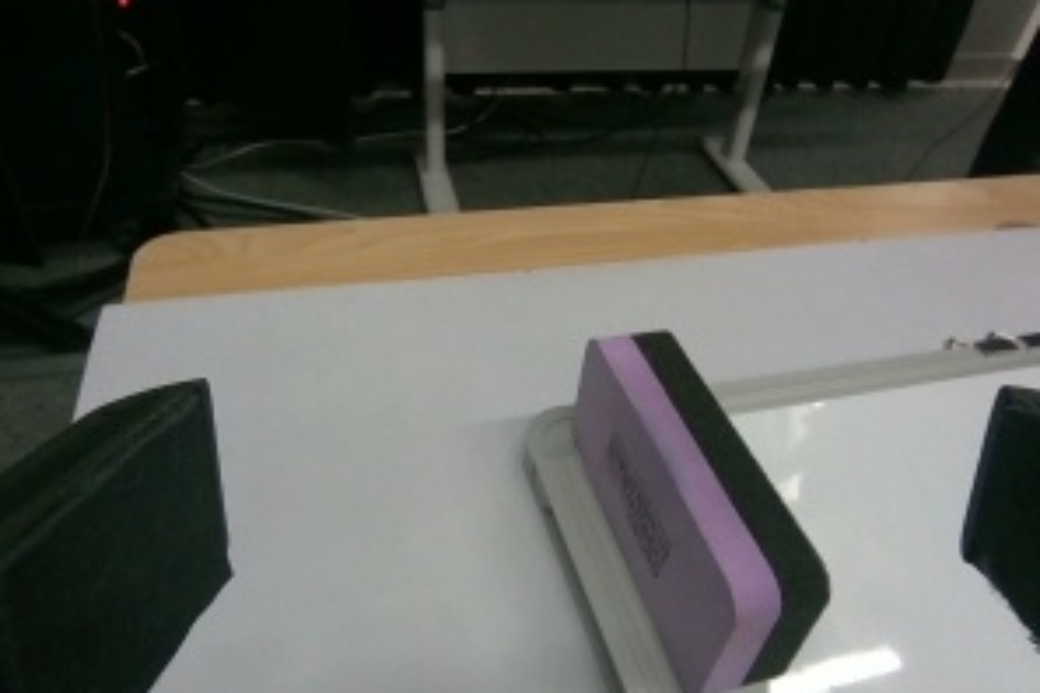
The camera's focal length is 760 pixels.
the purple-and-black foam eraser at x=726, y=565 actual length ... 109 millimetres
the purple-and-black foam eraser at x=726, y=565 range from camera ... 187 millimetres
